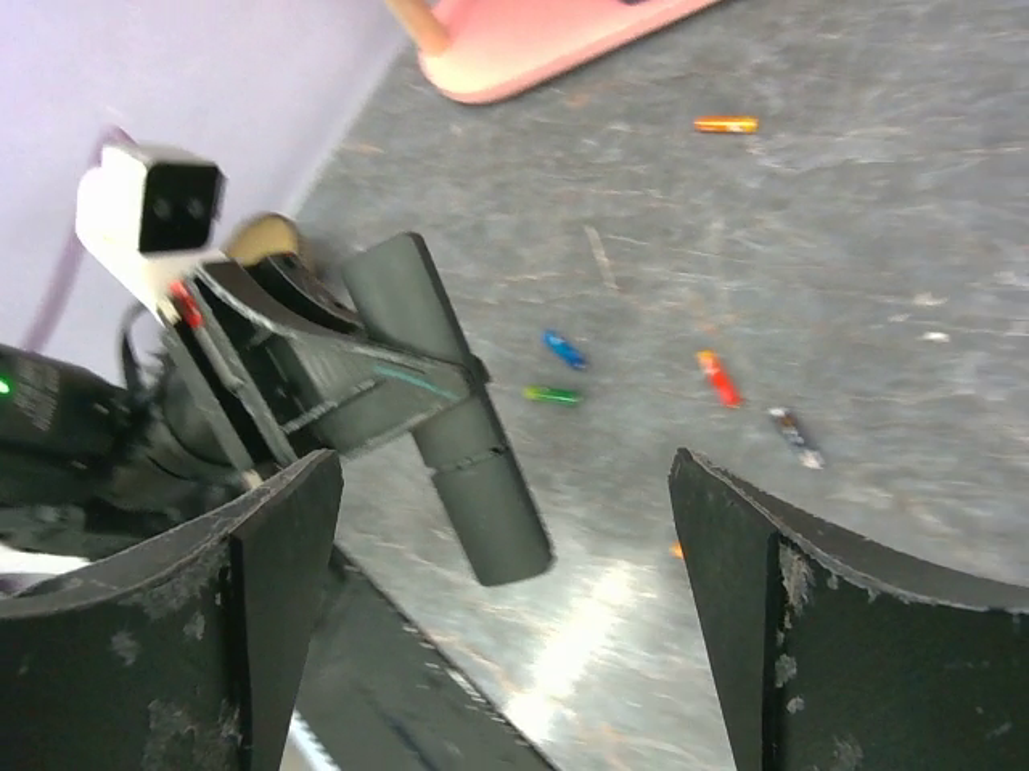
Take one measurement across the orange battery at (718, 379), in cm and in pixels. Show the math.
True span ≈ 4.5 cm
Opposite edges: (701, 350), (735, 407)
Span in pixels = √((735 - 701)² + (407 - 350)²) = 66 px
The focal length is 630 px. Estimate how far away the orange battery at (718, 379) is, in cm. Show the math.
Distance = focal length × true span / span in pixels = 630 × 4.5 / 66 = 43.0 cm
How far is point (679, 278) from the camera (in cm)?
46.0
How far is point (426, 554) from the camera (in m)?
0.484
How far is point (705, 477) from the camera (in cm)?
12.5
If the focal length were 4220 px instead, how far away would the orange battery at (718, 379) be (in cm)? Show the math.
Distance = focal length × true span / span in pixels = 4220 × 4.5 / 66 = 287.7 cm
